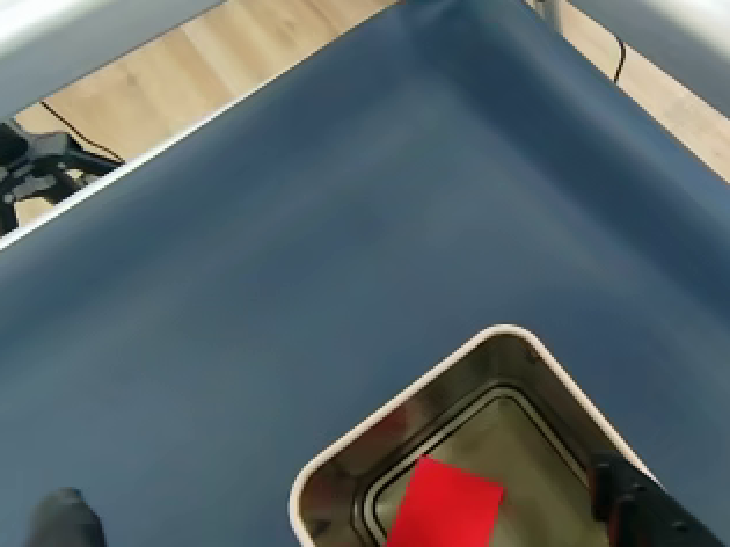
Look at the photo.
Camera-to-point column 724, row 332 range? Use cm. Close to 20.4 centimetres.
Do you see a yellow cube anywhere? No
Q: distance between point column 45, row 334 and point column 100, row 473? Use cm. It comes to 6.5 centimetres.
